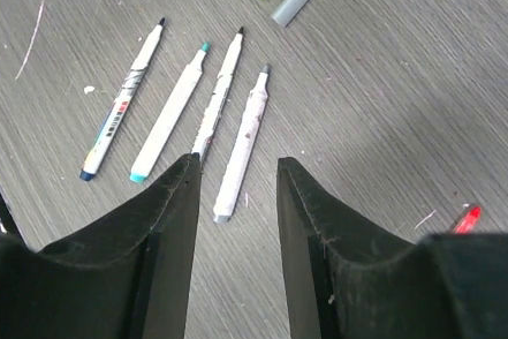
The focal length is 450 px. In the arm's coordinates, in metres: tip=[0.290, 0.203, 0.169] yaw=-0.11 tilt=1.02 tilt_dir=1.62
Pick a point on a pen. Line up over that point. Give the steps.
Pen: pixel (128, 89)
Where the gripper would land: (301, 166)
Offset right in the image ≈ -0.125 m
Offset up in the image ≈ 0.057 m
Image right, in the arm's axes = (cos(yaw), sin(yaw)) = (cos(-0.11), sin(-0.11)) = (0.994, -0.110)
Image up, in the arm's axes = (-sin(yaw), cos(yaw)) = (0.110, 0.994)
Move = offset right × image right + offset up × image up = -0.125 × (0.994, -0.110) + 0.057 × (0.110, 0.994) = (-0.118, 0.070) m
New position = tip + move = (0.290, 0.203) + (-0.118, 0.070) = (0.172, 0.273) m
Length of the move = √((-0.118)² + 0.070²) = 0.137 m
Lined up to begin with (within 0.02 m)? 0.137 ≥ 0.02, so no
